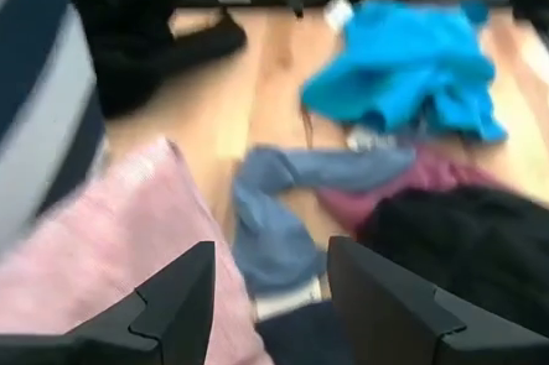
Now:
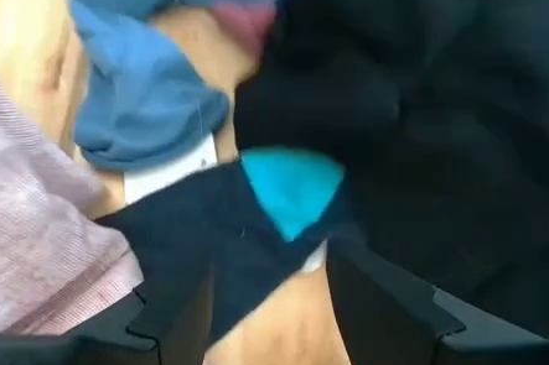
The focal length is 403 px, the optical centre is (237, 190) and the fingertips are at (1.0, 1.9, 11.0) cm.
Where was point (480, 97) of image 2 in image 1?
[494, 278]
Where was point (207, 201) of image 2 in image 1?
[316, 325]
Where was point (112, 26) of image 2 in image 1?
[256, 199]
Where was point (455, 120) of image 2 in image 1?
[478, 285]
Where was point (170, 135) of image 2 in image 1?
[293, 276]
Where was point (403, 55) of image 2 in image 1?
[447, 252]
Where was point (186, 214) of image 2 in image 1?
[302, 333]
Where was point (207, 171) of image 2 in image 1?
[317, 304]
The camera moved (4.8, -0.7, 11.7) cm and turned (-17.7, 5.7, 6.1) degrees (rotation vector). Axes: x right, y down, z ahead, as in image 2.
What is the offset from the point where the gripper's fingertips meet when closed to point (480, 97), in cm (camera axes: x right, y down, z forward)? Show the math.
Same point in image 1: (494, 278)
Lens distortion: too large to triangulate
Depth by eye: about 13.4 cm
Right of the camera: about 8.2 cm
Down from the camera: about -3.2 cm
Offset = (right, down, depth) - fingertips = (8.2, -3.2, 13.4) - (1.0, 1.9, 11.0) = (7.2, -5.1, 2.4) cm
If I closed now, would that point be between the fingertips? no
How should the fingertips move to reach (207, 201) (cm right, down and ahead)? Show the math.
Same point in image 1: (316, 325)
Lens distortion: small
Corrected for the turn = (316, 325) rotated by (17.7, -5.7, -6.1) degrees = (279, 189)
Parallax in x = 279 - 207 = 72 px
Pixels from centre = 279 - 237 = 42 px
Depth = (focal length * move right - pixels from centre * move ahead) / parallax = (403 * 4.8 - 42 * 11.7) / 72 = (1934.4 - 491.4) / 72 = 1443 / 72 = 20.0 cm
Right of the camera = (x - centre x) * depth / focal length = (207 - 237) * 20.0 / 403 = -1.5 cm
Down from the camera = (y - centre y) * depth / focal length = (201 - 190) * 20.0 / 403 = 0.5 cm
Offset = (right, down, depth) - fingertips = (-1.5, 0.5, 20.0) - (1.0, 1.9, 11.0) = (-2.5, -1.4, 9.0) cm
If I closed now, would that point be between the fingertips? no
